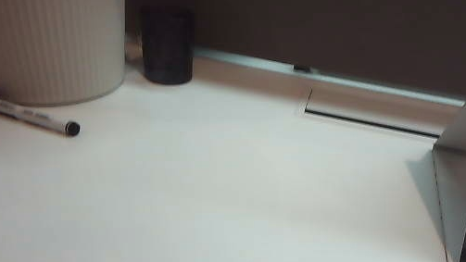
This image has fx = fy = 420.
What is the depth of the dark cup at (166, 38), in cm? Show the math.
Physical size ≈ 11.1 cm
Edges: (166, 6), (166, 83)
Apparent size = 83 - 6 = 77 px
Distance from the camera = focal length * physical size / apparent size = 420 * 11.1 / 77 = 60.5 cm
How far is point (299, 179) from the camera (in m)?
0.473
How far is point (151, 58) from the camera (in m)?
0.629
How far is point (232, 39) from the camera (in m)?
0.724
